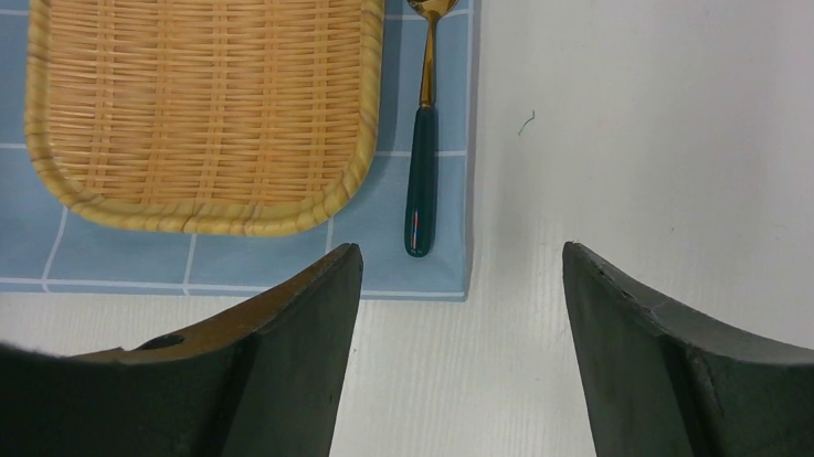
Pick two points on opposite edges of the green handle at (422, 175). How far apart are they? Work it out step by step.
Real span ~ 8.6 cm
Edges: (418, 256), (427, 107)
Span in pixels = sqrt((427 - 418)**2 + (256 - 107)**2) = 149 px
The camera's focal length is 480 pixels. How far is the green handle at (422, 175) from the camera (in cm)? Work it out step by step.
Distance from the camera = focal length * real span / span in pixels = 480 * 8.6 / 149 = 27.7 cm
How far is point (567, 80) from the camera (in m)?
0.282
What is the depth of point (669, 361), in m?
0.072
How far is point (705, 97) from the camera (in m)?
0.279
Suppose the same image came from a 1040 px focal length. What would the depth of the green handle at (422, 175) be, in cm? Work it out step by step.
Distance from the camera = focal length * real span / span in pixels = 1040 * 8.6 / 149 = 60.0 cm
